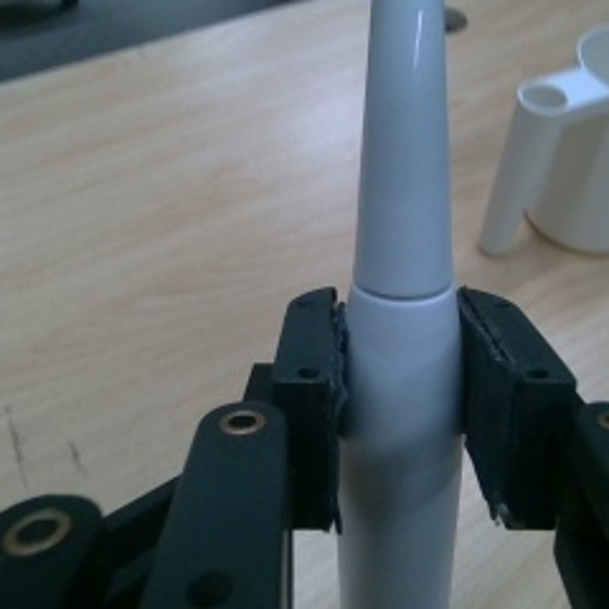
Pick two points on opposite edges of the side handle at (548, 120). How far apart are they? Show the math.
True span ≈ 7.5 cm
Opposite edges: (487, 208), (582, 72)
Apparent span = sqrt((582 - 487)^2 + (208 - 72)^2) = 166 px
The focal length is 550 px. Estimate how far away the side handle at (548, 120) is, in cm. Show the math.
Depth = focal length * true span / apparent span = 550 * 7.5 / 166 = 24.8 cm
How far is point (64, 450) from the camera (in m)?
0.23
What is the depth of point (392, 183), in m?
0.09
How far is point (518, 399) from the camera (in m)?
0.07
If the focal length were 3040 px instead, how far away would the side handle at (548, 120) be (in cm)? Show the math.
Depth = focal length * true span / apparent span = 3040 * 7.5 / 166 = 137.3 cm
